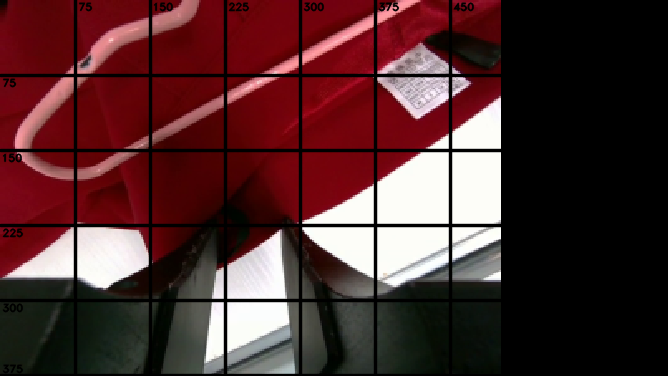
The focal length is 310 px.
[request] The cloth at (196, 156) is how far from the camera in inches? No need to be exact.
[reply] About 5 inches
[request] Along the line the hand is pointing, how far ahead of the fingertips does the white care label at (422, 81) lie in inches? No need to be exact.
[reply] About 2 inches
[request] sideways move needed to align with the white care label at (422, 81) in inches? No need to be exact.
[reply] 3 inches right
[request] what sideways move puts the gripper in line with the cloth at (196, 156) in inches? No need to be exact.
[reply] 1 inch left
